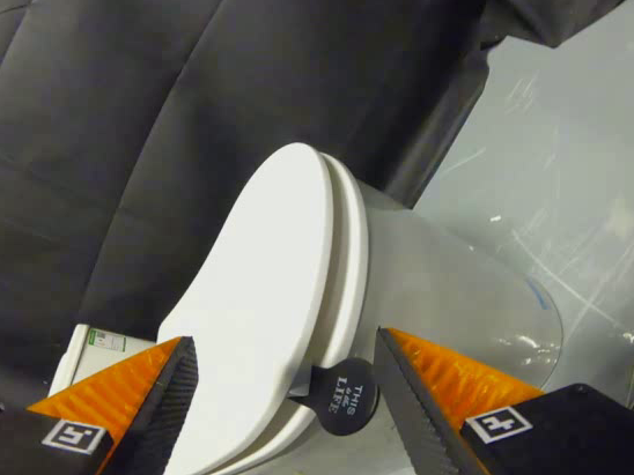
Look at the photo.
Pixel (293, 64) has a depth from the camera of 61 centimeters.
The camera depth at pixel (149, 151) is 62 centimeters.
Seen from the camera, pixel (242, 12) lies at a depth of 54 centimeters.
